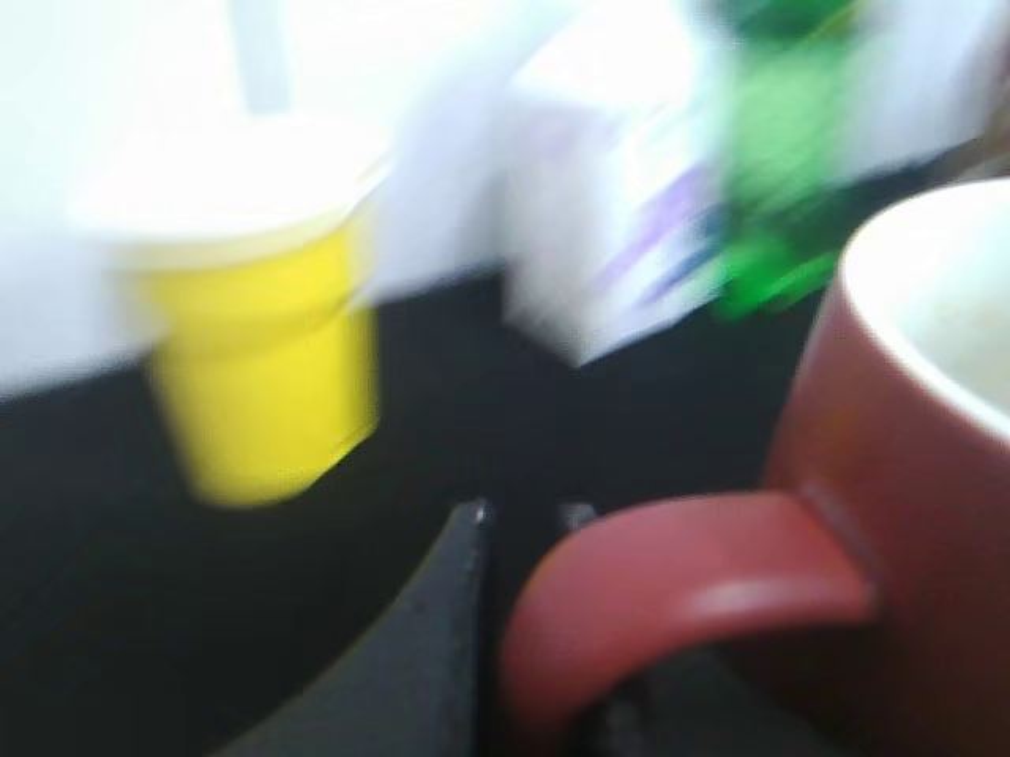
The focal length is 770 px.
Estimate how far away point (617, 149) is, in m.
0.246
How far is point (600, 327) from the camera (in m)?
0.273
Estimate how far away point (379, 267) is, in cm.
31.7
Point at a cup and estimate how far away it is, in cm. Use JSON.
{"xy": [237, 224], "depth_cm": 17.0}
